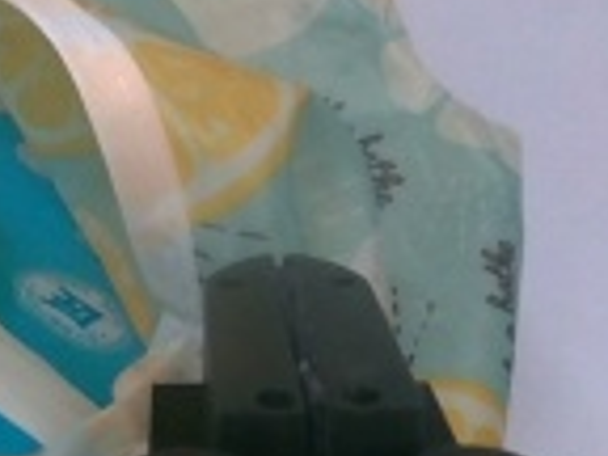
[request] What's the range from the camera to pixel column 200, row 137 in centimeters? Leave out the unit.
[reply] 14
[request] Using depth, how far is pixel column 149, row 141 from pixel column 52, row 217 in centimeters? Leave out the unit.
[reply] 3
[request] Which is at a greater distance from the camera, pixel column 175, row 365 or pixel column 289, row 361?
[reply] pixel column 175, row 365
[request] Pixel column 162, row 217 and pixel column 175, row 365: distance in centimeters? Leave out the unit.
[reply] 2
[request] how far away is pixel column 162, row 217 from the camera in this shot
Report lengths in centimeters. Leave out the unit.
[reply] 13
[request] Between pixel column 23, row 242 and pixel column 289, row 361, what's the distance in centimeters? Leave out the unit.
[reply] 7
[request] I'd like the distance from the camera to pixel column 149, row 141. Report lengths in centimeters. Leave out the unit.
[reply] 14
